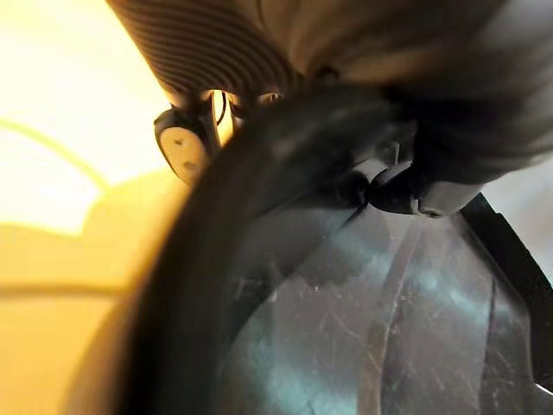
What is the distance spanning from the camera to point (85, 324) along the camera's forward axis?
0.439ft

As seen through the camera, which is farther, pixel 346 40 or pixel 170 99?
pixel 170 99

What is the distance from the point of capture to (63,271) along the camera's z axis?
5.41 inches

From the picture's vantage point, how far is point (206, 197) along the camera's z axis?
0.069 meters

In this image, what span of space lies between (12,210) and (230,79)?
145 millimetres

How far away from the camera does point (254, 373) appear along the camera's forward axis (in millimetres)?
66

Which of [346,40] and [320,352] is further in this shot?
[320,352]

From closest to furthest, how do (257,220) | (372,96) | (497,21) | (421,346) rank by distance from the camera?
(497,21) → (372,96) → (257,220) → (421,346)

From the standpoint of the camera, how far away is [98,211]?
0.152 metres

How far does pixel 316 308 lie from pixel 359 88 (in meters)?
0.073

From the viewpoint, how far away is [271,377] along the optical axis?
7.2 cm

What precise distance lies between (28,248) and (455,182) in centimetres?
19.0

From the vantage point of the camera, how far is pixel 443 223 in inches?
7.15

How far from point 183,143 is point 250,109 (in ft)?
0.096

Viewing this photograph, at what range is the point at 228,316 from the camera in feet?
0.213

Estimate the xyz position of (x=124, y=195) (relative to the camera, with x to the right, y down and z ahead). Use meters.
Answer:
(-0.097, -0.012, 0.161)

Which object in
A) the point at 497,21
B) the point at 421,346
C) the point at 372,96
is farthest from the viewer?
the point at 421,346

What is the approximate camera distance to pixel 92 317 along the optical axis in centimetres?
13.7

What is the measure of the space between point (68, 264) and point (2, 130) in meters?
0.083

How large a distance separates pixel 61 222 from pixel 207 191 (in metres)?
0.124

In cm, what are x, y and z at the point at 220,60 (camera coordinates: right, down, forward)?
(-1.5, -3.8, 6.4)

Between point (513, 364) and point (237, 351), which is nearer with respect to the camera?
point (237, 351)

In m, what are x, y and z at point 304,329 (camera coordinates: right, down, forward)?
(0.007, 0.039, 0.089)
